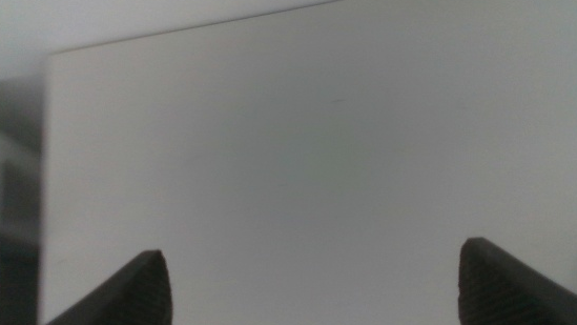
Operator: How far into the scene is the spot at [372, 133], counting from the camera? In cm, please. A rough figure will do.
Robot: 44 cm
Operator: From the camera's point of view, is the spot at [150, 105] more than 80 cm away?
Robot: no
Operator: Please report the distance between the lens and the spot at [167, 305]. In cm, please. A rough figure will do.
Robot: 12 cm
Operator: How far does the spot at [150, 105] sit from the spot at [279, 230]? In cm, please. A rough figure will do.
Robot: 19 cm
Operator: Who is nearer to the camera, the spot at [279, 230] or the spot at [207, 72]?
Robot: the spot at [279, 230]
Operator: How far back from the lens is the spot at [446, 299]? In cm, please. A rough figure will do.
Robot: 37 cm
Operator: Guess how far the spot at [186, 321] is from the lens. In cm, please. A rough figure will do.
Robot: 39 cm
